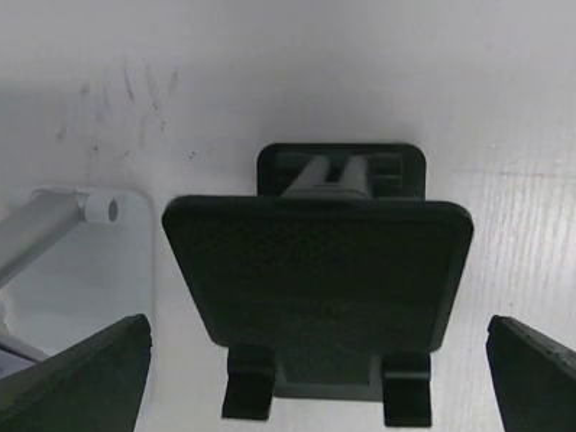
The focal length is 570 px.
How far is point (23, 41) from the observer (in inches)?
10.25

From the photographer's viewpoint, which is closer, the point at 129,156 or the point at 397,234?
the point at 397,234

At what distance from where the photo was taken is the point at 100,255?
0.856 ft

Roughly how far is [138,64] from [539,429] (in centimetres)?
21.4

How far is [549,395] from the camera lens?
0.341 ft

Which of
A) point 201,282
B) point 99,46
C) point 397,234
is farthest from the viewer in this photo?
point 99,46

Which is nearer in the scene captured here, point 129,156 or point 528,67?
point 528,67

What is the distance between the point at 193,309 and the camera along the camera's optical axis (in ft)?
0.87

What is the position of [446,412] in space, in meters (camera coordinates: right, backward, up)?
(0.074, -0.253, -0.091)

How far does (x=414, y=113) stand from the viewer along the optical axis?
237 mm

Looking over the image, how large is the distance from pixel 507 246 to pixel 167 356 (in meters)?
0.17

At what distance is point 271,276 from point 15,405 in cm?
6.9

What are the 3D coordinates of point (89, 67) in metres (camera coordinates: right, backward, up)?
(-0.086, -0.257, 0.064)

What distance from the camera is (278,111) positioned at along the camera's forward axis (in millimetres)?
246

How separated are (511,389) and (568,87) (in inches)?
5.87

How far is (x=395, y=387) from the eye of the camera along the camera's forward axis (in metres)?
0.17

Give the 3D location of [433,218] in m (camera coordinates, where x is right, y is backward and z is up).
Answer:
(0.032, -0.124, -0.001)

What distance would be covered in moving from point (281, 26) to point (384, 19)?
0.04m

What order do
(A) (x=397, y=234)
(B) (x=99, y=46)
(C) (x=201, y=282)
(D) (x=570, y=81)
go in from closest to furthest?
1. (A) (x=397, y=234)
2. (C) (x=201, y=282)
3. (D) (x=570, y=81)
4. (B) (x=99, y=46)

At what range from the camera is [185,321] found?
0.27 m

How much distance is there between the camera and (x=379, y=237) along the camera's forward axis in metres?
0.13

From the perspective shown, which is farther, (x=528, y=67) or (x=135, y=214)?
(x=135, y=214)

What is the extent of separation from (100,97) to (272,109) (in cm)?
7.7
